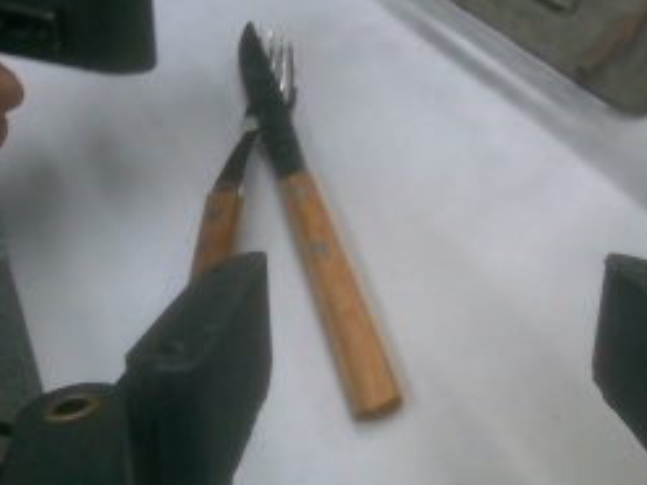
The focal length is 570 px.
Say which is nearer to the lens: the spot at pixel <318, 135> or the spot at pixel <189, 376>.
It looks like the spot at pixel <189, 376> is nearer.

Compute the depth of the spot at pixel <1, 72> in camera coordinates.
I'd say 0.213 m.

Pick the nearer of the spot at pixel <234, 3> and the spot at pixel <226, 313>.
Closer: the spot at pixel <226, 313>

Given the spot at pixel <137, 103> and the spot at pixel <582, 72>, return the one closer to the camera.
That's the spot at pixel <582, 72>.

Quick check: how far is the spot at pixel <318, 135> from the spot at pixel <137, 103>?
roughly 0.102 m

